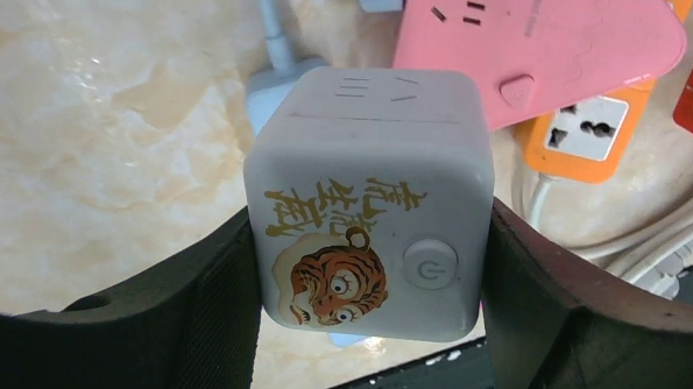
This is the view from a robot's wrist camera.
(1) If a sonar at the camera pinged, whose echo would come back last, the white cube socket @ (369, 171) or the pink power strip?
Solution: The pink power strip
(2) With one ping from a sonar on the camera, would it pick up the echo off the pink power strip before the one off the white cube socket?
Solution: No
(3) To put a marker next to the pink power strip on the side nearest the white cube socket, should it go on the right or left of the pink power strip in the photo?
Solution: Left
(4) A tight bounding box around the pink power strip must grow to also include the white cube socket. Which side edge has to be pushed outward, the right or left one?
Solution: Left
